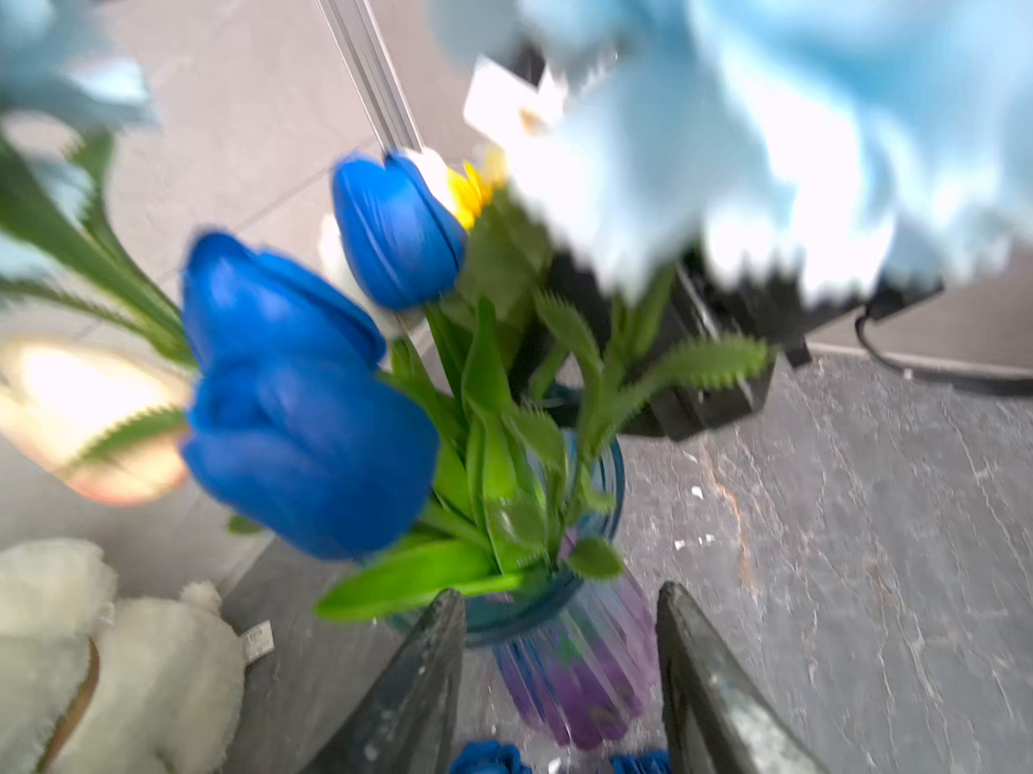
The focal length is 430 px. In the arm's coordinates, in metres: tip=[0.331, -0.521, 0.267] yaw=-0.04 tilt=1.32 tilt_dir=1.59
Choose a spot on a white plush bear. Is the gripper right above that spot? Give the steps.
White plush bear: pixel (79, 678)
Where the gripper would land: below the image
Offset right in the image ~ -0.311 m
Offset up in the image ~ 0.039 m
Image right, in the arm's axes = (cos(yaw), sin(yaw)) = (cos(-0.04), sin(-0.04)) = (0.999, -0.040)
Image up, in the arm's axes = (-sin(yaw), cos(yaw)) = (0.040, 0.999)
Move = offset right * image right + offset up * image up = -0.311 * (0.999, -0.040) + 0.039 * (0.040, 0.999) = (-0.309, 0.051) m
Goal = tip + move = (0.331, -0.521) + (-0.309, 0.051) = (0.022, -0.470) m
Length of the move = sqrt((-0.309)**2 + 0.051**2) = 0.313 m
Lined up (within 0.02 m)? 0.313 >= 0.02, so no
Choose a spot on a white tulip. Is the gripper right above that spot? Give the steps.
White tulip: pixel (75, 388)
Where the gripper would land: below the image
Offset right in the image ~ -0.102 m
Offset up in the image ~ 0.035 m
Image right, in the arm's axes = (cos(yaw), sin(yaw)) = (cos(-0.04), sin(-0.04)) = (0.999, -0.040)
Image up, in the arm's axes = (-sin(yaw), cos(yaw)) = (0.040, 0.999)
Move = offset right * image right + offset up * image up = -0.102 * (0.999, -0.040) + 0.035 * (0.040, 0.999) = (-0.100, 0.039) m
Goal = tip + move = (0.331, -0.521) + (-0.100, 0.039) = (0.231, -0.482) m
Length of the move = sqrt((-0.100)**2 + 0.039**2) = 0.107 m
Lined up (within 0.02 m)? 0.107 >= 0.02, so no
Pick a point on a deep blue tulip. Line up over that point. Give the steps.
Deep blue tulip: pixel (259, 304)
Where the gripper would land: below the image
Offset right in the image ~ -0.048 m
Offset up in the image ~ 0.037 m
Image right, in the arm's axes = (cos(yaw), sin(yaw)) = (cos(-0.04), sin(-0.04)) = (0.999, -0.040)
Image up, in the arm's axes = (-sin(yaw), cos(yaw)) = (0.040, 0.999)
Move = offset right * image right + offset up * image up = -0.048 * (0.999, -0.040) + 0.037 * (0.040, 0.999) = (-0.046, 0.039) m
Goal = tip + move = (0.331, -0.521) + (-0.046, 0.039) = (0.285, -0.482) m
Length of the move = sqrt((-0.046)**2 + 0.039**2) = 0.060 m
Already lined up (within 0.02 m)? 0.060 >= 0.02, so no
